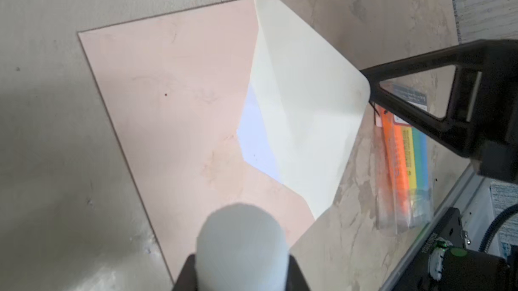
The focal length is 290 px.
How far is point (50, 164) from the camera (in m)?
0.12
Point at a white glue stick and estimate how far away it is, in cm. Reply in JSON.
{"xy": [242, 251], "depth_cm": 6.8}
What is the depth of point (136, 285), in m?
0.14
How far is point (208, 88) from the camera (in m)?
0.17
